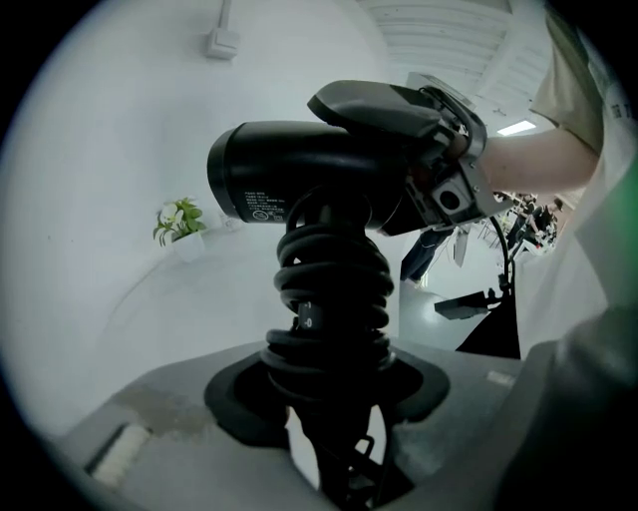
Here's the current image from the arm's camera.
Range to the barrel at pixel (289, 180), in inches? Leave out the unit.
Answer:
3.6
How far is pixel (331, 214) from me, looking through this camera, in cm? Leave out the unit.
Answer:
9.6
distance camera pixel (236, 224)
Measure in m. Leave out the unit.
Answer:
0.399
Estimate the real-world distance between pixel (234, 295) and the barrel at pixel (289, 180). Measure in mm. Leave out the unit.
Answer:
251
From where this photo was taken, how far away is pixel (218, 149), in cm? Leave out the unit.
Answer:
9.2
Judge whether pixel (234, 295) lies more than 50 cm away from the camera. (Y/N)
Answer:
N
